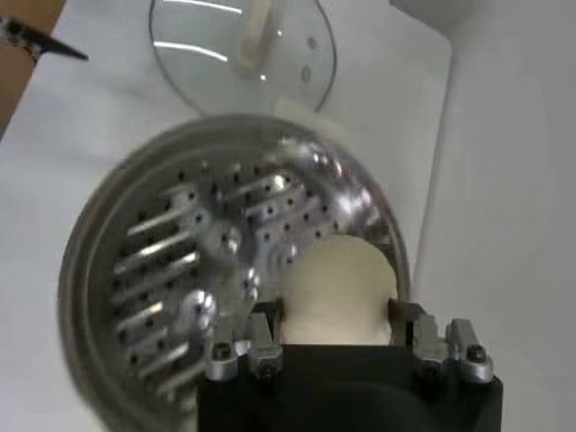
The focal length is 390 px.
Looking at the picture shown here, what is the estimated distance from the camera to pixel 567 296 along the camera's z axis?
374mm

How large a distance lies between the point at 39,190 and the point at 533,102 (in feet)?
2.073

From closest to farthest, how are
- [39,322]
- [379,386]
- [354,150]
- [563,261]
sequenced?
1. [379,386]
2. [563,261]
3. [39,322]
4. [354,150]

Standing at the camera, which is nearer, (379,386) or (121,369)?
(379,386)

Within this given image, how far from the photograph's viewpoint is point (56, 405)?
1.450 feet

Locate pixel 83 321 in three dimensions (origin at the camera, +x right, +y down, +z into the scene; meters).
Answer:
(-0.158, 0.082, 0.310)

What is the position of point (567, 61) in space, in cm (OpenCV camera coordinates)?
(35.6, -19.7, 46.0)

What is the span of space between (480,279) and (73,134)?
1.798 feet

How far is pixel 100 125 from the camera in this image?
496mm

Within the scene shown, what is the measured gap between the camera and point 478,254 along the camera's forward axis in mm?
507

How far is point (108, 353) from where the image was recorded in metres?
0.328

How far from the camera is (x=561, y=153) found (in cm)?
43.0

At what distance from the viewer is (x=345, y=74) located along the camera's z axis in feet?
2.027

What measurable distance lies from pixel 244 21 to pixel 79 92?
249 mm

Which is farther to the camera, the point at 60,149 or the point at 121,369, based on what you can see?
the point at 60,149

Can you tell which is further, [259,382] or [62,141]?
[62,141]

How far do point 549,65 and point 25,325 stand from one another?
71.8cm

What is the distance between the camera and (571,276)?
37.5 cm

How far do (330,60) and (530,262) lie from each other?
414 mm

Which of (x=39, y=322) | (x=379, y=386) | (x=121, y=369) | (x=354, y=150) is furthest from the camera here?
(x=354, y=150)

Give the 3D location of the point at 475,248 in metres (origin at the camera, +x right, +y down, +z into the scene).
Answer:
(0.262, 0.045, 0.515)

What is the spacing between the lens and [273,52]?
581 millimetres

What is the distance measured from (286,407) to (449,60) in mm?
731
